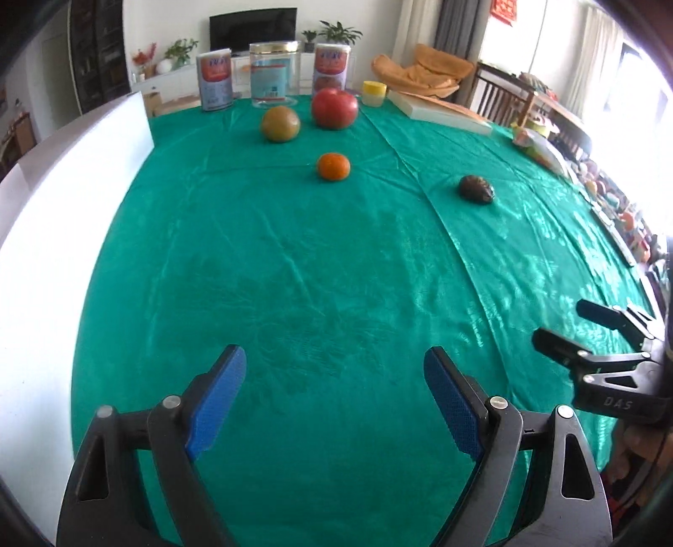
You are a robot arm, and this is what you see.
What is the distance between the small yellow cup at (374, 94) and the green tablecloth at (337, 274), measured point to point? Reply in plain English. Straight-line distance, the small yellow cup at (374, 94) to the green tablecloth at (337, 274): 420 mm.
Depth to the flat book at (440, 112), please. Use a full sentence. From where the picture was taken, the flat book at (440, 112) is about 396 mm away.
200 mm: is the brownish-green round fruit at (280, 123) farther than that from the camera? yes
Find the depth of the small yellow cup at (374, 94). Use a full sentence. The z-distance from the camera to the small yellow cup at (374, 94) is 400 mm.
Depth-wise, which is further back, the dark brown scaly fruit at (476, 189) or the green tablecloth at (337, 274)? Use a full sentence. Between the dark brown scaly fruit at (476, 189) and the green tablecloth at (337, 274), the object deeper in the scene is the dark brown scaly fruit.
Is the camera closer to the red apple at (335, 108) than to the point at (457, 480)? no
Does the point at (322, 413) lie beyond 95 mm of the camera? yes
